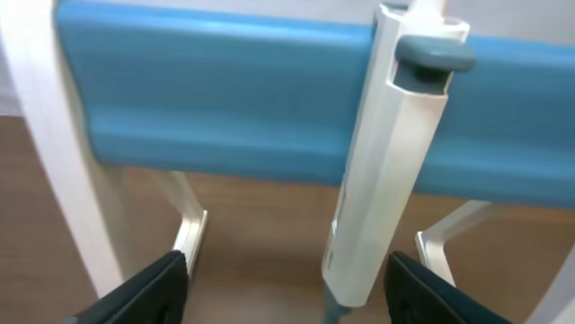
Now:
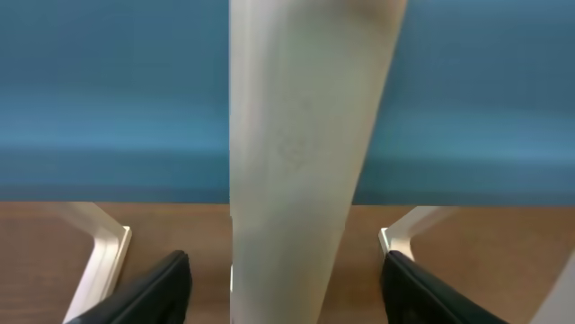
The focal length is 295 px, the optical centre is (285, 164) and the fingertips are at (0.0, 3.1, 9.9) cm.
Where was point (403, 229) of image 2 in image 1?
[438, 233]
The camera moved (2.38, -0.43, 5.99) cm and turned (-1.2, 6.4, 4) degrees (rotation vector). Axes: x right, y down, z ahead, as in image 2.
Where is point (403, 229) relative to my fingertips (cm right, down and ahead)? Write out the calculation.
Same point in image 1: (438, 233)
Lens distortion: small
Without the rotation = (438, 233) rotated by (1.2, -6.4, -4) degrees = (402, 214)
Disparity in y = 214 - 229 = -15 px
Pixels from centre = 214 - 164 = 50 px
Depth = (focal length * move down - pixels from centre * move ahead) / disparity = (295 * (-0.43) - 50 * 5.99) / (-15) = (-126.85 - 299.5) / (-15) = -426.35 / (-15) = 28.4 cm
Right of the camera: about 11.5 cm
Down from the camera: about 6.4 cm
Offset = (right, down, depth) - fingertips = (11.5, 6.4, 28.4) - (0.0, 3.1, 9.9) = (11.5, 3.3, 18.5) cm
Would closing now pinch that exact spot? no
